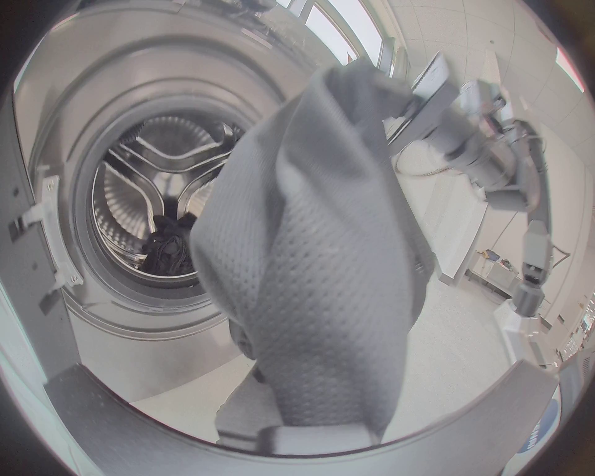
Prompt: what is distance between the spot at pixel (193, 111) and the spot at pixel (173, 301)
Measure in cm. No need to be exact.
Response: 28 cm

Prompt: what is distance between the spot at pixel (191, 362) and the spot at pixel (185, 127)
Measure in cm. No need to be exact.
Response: 60 cm

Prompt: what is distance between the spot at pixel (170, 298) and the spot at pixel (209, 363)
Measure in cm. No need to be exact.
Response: 25 cm

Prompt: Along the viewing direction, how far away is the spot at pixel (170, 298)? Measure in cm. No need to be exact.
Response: 22 cm

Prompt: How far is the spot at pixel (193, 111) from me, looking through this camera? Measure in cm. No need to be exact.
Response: 14 cm

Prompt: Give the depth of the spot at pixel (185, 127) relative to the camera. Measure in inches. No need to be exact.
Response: 13 in

